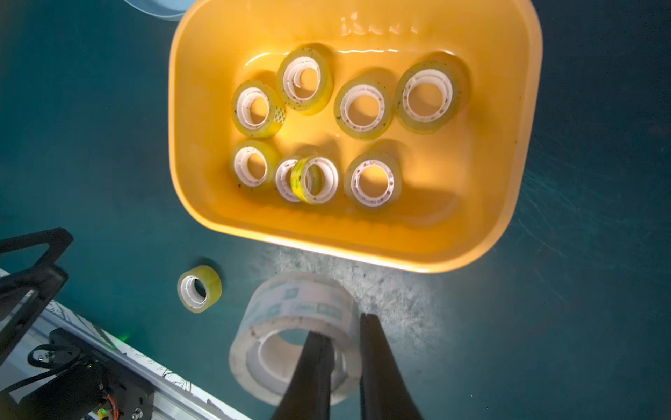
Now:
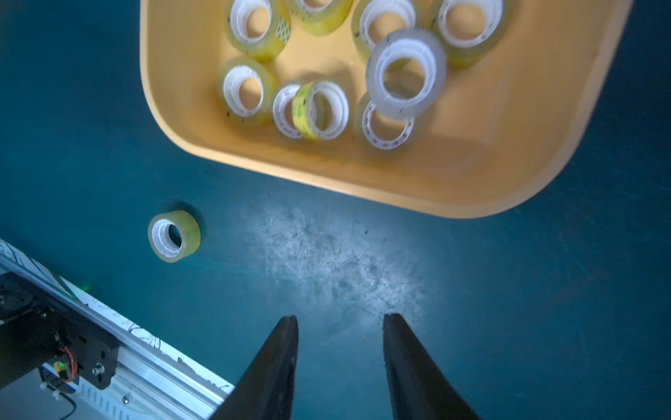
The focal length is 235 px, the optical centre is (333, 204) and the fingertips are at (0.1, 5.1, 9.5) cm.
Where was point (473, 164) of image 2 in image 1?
[449, 212]
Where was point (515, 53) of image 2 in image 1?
[471, 119]
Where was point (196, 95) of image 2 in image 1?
[212, 172]
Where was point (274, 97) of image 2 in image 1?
[276, 169]
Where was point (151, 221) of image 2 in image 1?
[179, 278]
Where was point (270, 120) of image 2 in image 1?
[274, 187]
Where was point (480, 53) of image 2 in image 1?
[441, 123]
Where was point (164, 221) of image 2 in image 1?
[190, 276]
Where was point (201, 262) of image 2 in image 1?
[224, 309]
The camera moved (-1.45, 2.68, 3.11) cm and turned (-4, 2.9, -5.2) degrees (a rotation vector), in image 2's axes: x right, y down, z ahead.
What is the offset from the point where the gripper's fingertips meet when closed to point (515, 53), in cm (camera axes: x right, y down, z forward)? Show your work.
Match in image 1: (471, 119)
Lens distortion: small
Corrected for the turn = (471, 119) rotated by (4, -2.9, 5.2) degrees = (467, 115)
Disparity in y = 115 - 53 = 62 px
Pixels from centre = 115 - 204 = -89 px
Depth = (focal length × move down - pixels from centre × move ahead) / disparity = (235 × 2.68 - (-89) × 3.11) / 62 = (629.8 - (-276.79)) / 62 = 906.59 / 62 = 14.6 cm
Right of the camera ≈ 11.3 cm
Down from the camera ≈ -8.7 cm
From the fingertips = (right, down, depth) - fingertips = (11.3, -8.7, 14.6) - (0.1, 5.1, 9.5) = (11.2, -13.8, 5.1) cm
Between the fingers? no
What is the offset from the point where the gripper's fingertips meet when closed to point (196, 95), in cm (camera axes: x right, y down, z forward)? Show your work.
Match in image 1: (212, 172)
Lens distortion: small
Corrected for the turn = (212, 172) rotated by (4, -2.9, 5.2) degrees = (199, 142)
Disparity in y = 142 - 95 = 47 px
Pixels from centre = 142 - 204 = -62 px
Depth = (focal length × move down - pixels from centre × move ahead) / disparity = (235 × 2.68 - (-62) × 3.11) / 47 = (629.8 - (-192.82)) / 47 = 822.62 / 47 = 17.5 cm
Right of the camera ≈ -10.2 cm
Down from the camera ≈ -7.6 cm
From the fingertips = (right, down, depth) - fingertips = (-10.2, -7.6, 17.5) - (0.1, 5.1, 9.5) = (-10.3, -12.7, 8.0) cm
Between the fingers? no
